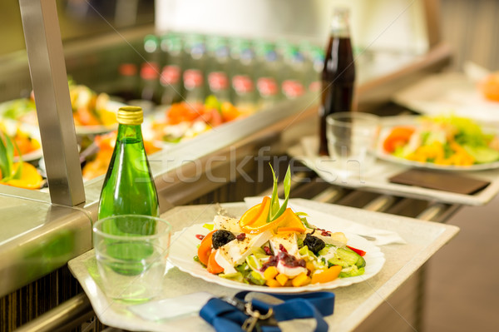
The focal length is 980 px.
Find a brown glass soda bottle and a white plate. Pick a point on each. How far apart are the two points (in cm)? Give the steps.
Brown glass soda bottle: at (337, 75), depth ≈ 164.7 cm
White plate: at (196, 270), depth ≈ 107.3 cm
Gap across the image ≈ 33.7 cm
Depth gap = 164.7 - 107.3 = 57.4 cm
Total distance = √(gap across the image² + depth gap²) = √(33.7² + 57.4²) = 66.6 cm
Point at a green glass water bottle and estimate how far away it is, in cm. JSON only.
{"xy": [129, 171], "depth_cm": 116.7}
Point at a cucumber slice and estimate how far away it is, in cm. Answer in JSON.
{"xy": [344, 257], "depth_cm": 109.1}
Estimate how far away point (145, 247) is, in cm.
103.0
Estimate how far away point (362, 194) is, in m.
1.491
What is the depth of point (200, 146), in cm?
148.9
